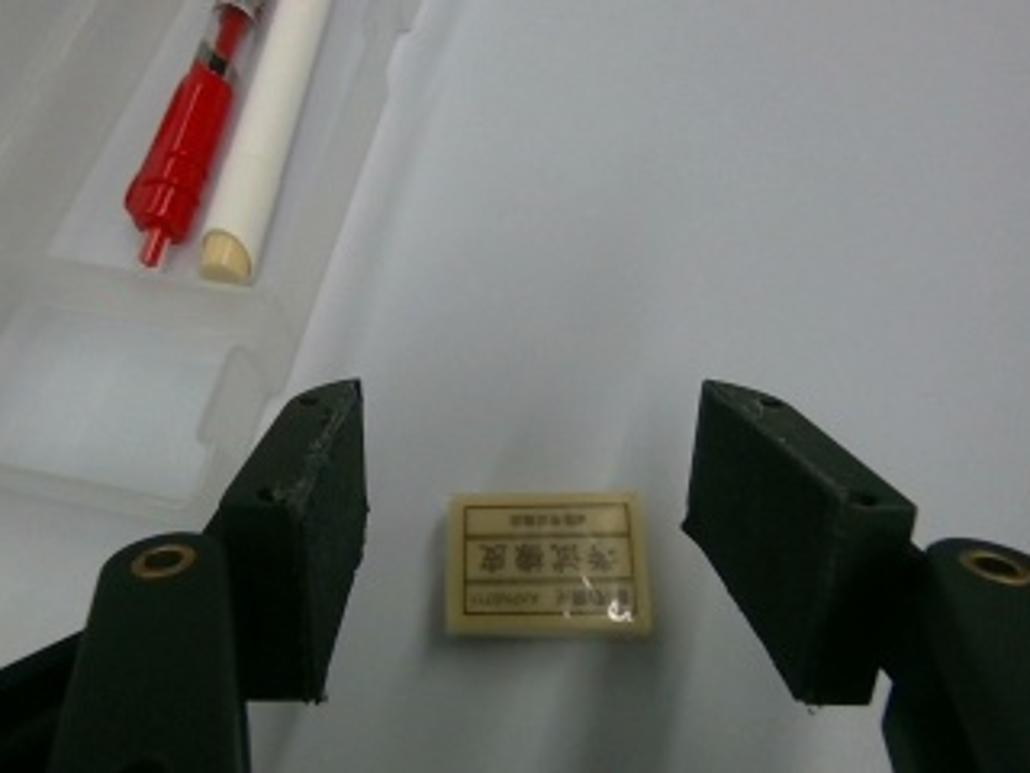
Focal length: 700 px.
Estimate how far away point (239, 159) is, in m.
0.15
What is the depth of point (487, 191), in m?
0.16
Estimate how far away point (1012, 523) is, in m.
0.12
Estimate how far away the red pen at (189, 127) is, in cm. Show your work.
True size ≈ 1.2 cm
Opposite edges: (164, 118), (215, 138)
Size in the image = √((215 - 164)² + (138 - 118)²) = 55 px
Depth = focal length × true size / size in the image = 700 × 1.2 / 55 = 15.3 cm
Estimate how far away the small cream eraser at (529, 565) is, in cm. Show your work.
True size ≈ 3.3 cm
Opposite edges: (449, 565), (645, 565)
Size in the image = 645 - 449 = 196 px
Depth = focal length × true size / size in the image = 700 × 3.3 / 196 = 11.8 cm
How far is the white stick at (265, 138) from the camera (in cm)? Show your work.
True size ≈ 1.2 cm
Opposite edges: (236, 130), (288, 145)
Size in the image = √((288 - 236)² + (145 - 130)²) = 54 px
Depth = focal length × true size / size in the image = 700 × 1.2 / 54 = 15.6 cm
